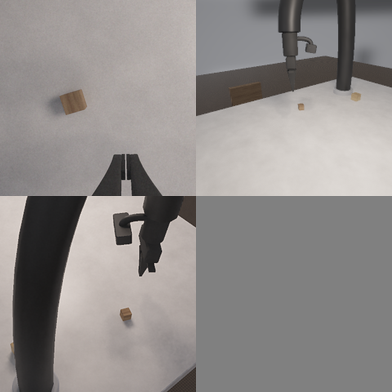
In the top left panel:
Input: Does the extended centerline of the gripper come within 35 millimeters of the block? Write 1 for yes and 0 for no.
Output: 0
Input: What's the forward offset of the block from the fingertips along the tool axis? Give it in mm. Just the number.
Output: 71
